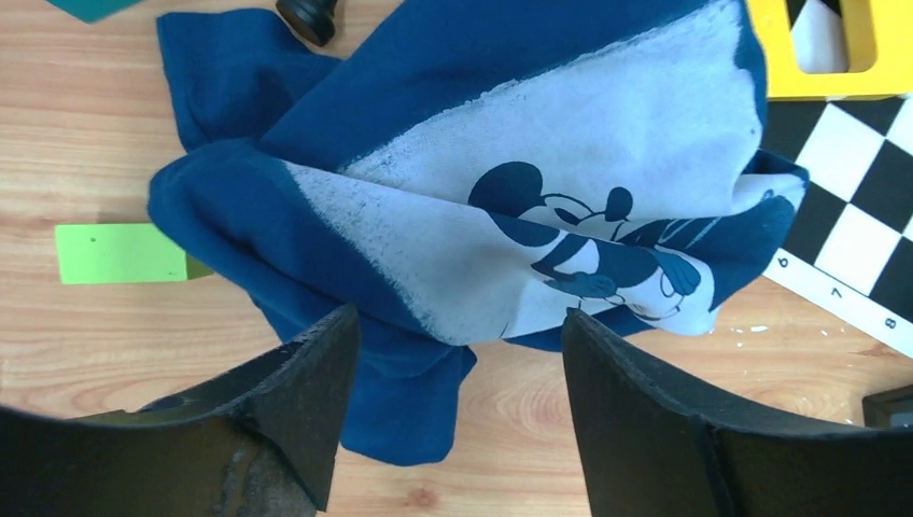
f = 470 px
From the camera's viewpoint, on which side of the green-teal block at 109,253 is the yellow block at 885,72 located: left or right?
A. left B. right
-> B.
To close the gap between the green-teal block at 109,253 and the yellow block at 885,72 by moving only the green-teal block at 109,253, which way should the arm slide it in the image, left or right?
A. left B. right
-> B.
If the picture were flipped upside down, would the yellow block at 885,72 be above the green-teal block at 109,253?
A. yes B. no
-> B.
